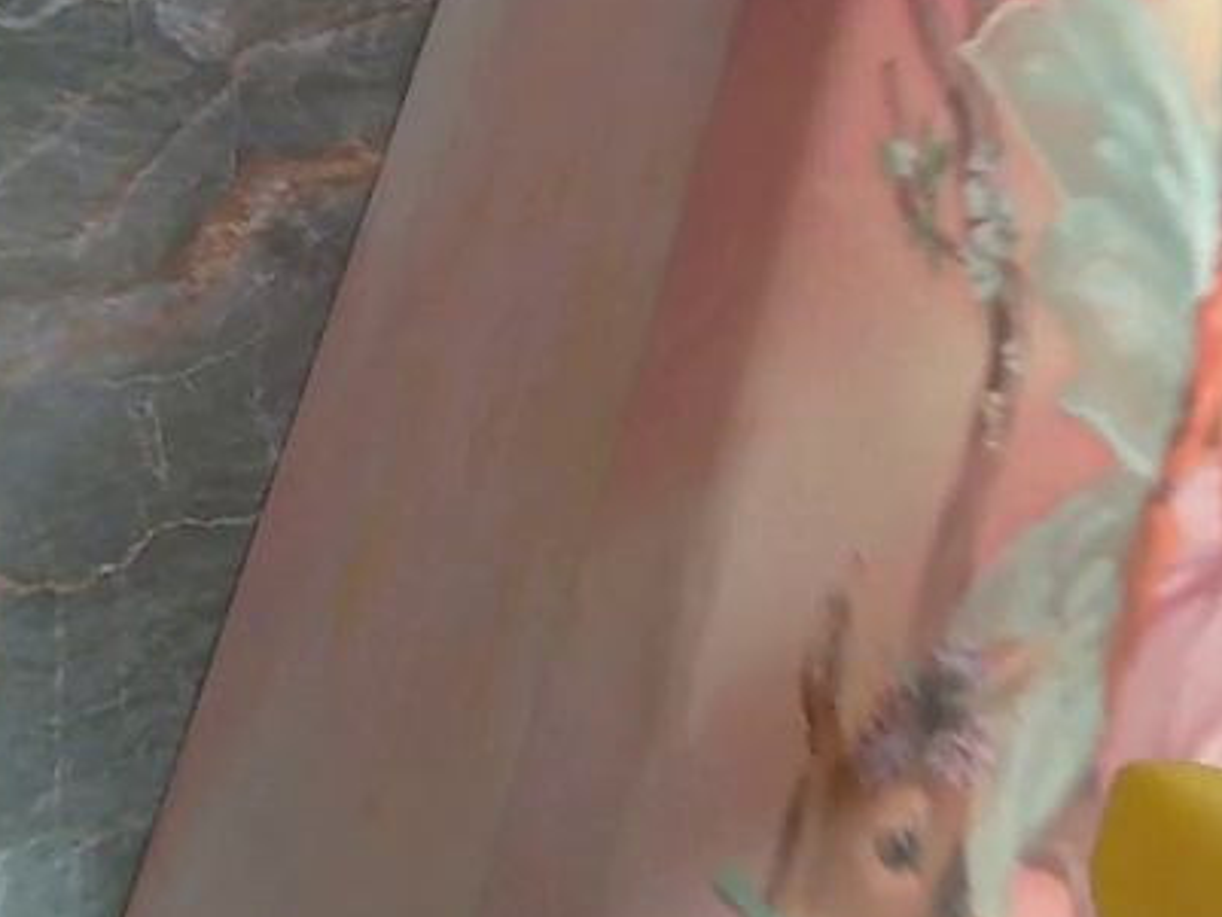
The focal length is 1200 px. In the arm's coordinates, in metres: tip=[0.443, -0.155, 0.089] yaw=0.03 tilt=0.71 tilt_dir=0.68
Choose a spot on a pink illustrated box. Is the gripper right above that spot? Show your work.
Pink illustrated box: at (891, 391)
Where the gripper would land: (494, 815)
Gap right in the picture ≈ 0.030 m
Gap up in the picture ≈ 0.032 m
Picture right, in the arm's axes = (cos(yaw), sin(yaw)) = (cos(0.03), sin(0.03)) = (1.000, 0.030)
Picture up, in the arm's axes = (-sin(yaw), cos(yaw)) = (-0.030, 1.000)
Move = gap right · picture right + gap up · picture up = 0.030 · (1.000, 0.030) + 0.032 · (-0.030, 1.000) = (0.029, 0.033) m
Goal = tip + move = (0.443, -0.155) + (0.029, 0.033) = (0.472, -0.122) m
Distance to move = √(0.029² + 0.033²) = 0.044 m
Lined up (within 0.02 m)? 0.044 ≥ 0.02, so no
